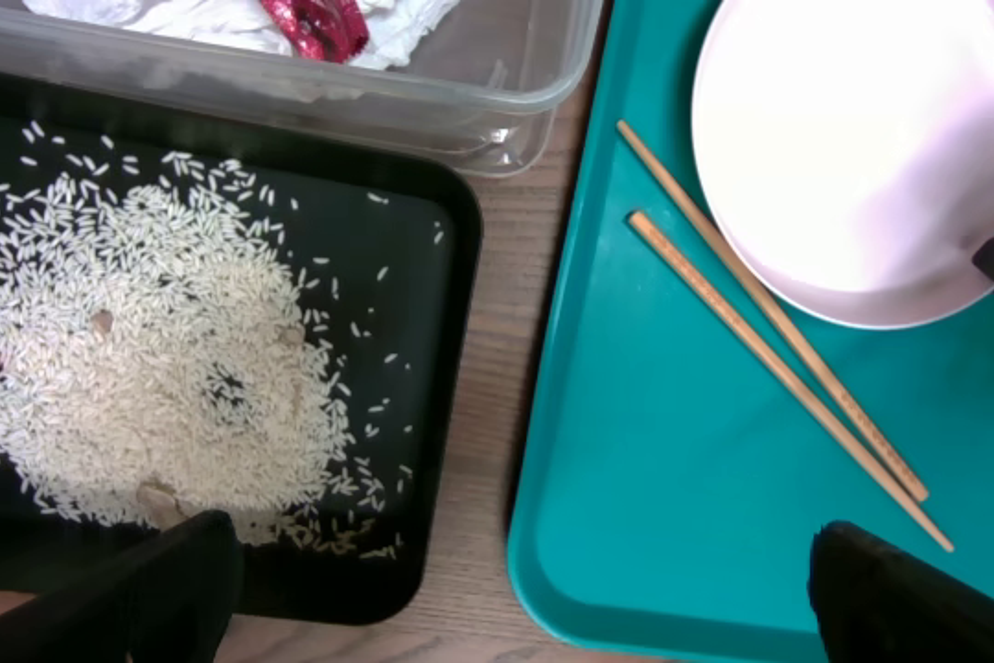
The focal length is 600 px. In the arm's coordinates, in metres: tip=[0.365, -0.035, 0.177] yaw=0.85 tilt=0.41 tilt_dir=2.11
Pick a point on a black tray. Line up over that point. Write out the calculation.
Black tray: pixel (8, 549)
Going straight down, the gripper lands at: (474, 378)
Error right in the picture: about -0.196 m
Error up in the picture: about -0.069 m
Picture right, in the arm's axes = (cos(yaw), sin(yaw)) = (cos(0.85), sin(0.85)) = (0.660, 0.751)
Picture up, in the arm's axes = (-sin(yaw), cos(yaw)) = (-0.751, 0.660)
Move = error right * picture right + error up * picture up = -0.196 * (0.660, 0.751) + (-0.069) * (-0.751, 0.660) = (-0.078, -0.193) m
New position = tip + move = (0.365, -0.035) + (-0.078, -0.193) = (0.287, -0.228) m
Distance to move = sqrt((-0.078)^2 + (-0.193)^2) = 0.208 m
Already lined up (within 0.02 m)? 0.208 >= 0.02, so no
